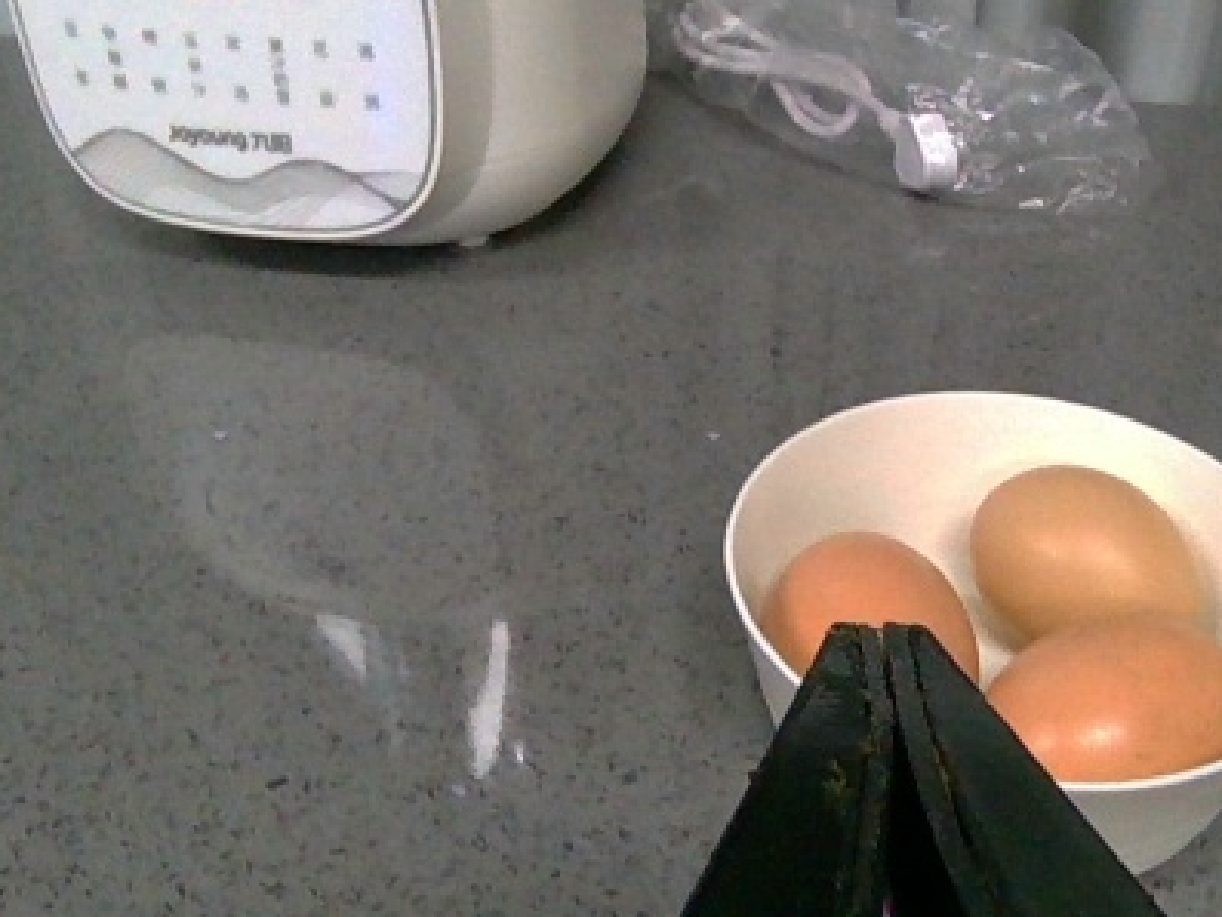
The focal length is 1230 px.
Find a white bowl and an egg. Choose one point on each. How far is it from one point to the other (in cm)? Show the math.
White bowl: at (909, 463), depth ≈ 29.5 cm
Egg: at (854, 576), depth ≈ 24.8 cm
Offset across the image ≈ 2.6 cm
Depth offset = 29.5 − 24.8 = 4.7 cm
Distance = √(offset across the image² + depth offset²) = √(2.6² + 4.7²) = 5.4 cm
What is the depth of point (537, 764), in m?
0.26
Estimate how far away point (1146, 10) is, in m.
0.63
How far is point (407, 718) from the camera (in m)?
0.27
